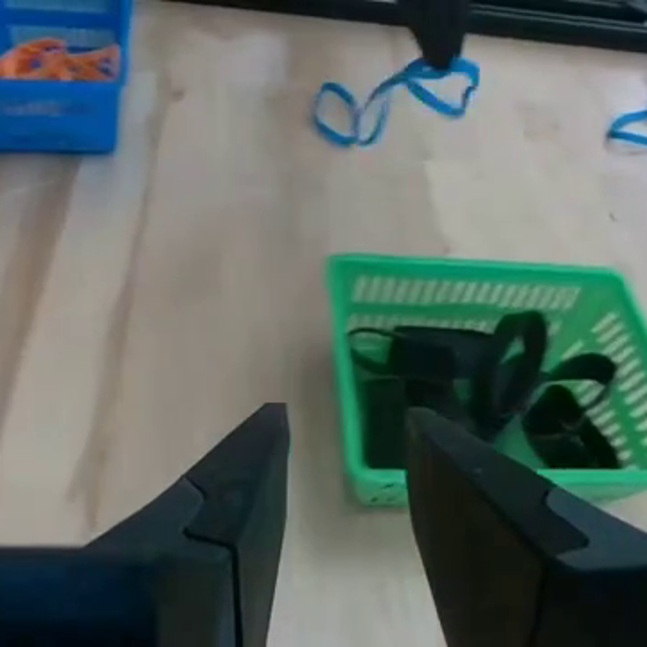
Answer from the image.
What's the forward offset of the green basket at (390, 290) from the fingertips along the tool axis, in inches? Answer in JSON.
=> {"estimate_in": 7.0}
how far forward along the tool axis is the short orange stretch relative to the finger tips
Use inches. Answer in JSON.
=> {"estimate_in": 13.3}
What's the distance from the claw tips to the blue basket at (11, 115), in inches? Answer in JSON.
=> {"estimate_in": 13.0}
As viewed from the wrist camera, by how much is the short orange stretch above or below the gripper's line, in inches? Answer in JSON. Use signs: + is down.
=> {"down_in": -3.4}
